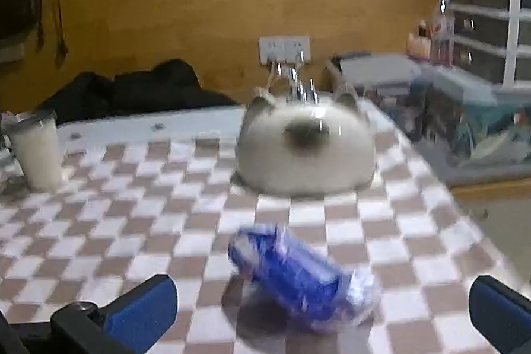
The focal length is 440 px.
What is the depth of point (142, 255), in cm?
41.8
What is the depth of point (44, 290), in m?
0.36
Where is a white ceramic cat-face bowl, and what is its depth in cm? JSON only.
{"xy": [305, 147], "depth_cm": 50.7}
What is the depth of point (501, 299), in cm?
11.4
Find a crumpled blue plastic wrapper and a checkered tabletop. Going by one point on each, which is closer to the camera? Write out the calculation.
Crumpled blue plastic wrapper: at (304, 280), depth ≈ 31.8 cm
Checkered tabletop: at (117, 236), depth ≈ 45.3 cm
Depths: 31.8 < 45.3
Closer: crumpled blue plastic wrapper
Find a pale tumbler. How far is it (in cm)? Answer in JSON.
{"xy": [37, 150], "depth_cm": 53.1}
